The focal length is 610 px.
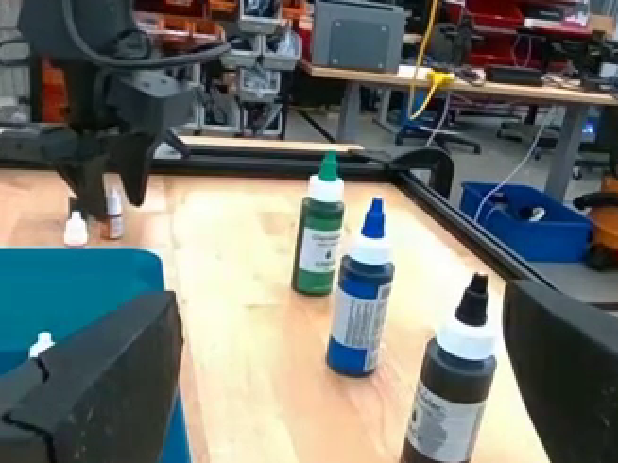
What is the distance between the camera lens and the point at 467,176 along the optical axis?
3279mm

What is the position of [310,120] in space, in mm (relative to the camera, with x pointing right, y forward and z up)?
(6, 3434, 630)

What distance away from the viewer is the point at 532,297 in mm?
99

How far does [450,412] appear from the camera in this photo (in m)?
0.308

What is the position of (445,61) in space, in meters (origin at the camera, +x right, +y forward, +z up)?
(0.599, 2.703, 0.755)

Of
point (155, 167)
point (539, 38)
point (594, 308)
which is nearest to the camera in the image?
point (594, 308)

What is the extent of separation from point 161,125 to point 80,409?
1.393ft

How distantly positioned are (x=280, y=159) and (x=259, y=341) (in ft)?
1.269

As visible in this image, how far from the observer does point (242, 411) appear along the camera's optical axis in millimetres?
365

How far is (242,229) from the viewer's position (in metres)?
0.606

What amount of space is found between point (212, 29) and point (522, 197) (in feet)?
5.205

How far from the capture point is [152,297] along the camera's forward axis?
0.312 feet

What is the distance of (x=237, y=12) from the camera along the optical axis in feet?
6.925

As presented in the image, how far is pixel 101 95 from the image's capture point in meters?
0.468

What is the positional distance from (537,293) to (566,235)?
8.983 feet

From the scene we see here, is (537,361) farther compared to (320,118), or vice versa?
(320,118)

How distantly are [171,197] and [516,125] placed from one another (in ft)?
13.651

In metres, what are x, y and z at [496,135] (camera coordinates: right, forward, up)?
(1.276, 4.217, 0.664)

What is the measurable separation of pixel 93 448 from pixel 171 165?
682 millimetres

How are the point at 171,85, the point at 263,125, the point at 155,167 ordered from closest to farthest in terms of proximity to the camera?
the point at 171,85
the point at 155,167
the point at 263,125

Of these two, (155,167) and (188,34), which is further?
(188,34)

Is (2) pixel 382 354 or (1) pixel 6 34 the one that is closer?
(2) pixel 382 354

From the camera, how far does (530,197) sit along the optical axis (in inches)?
110.85
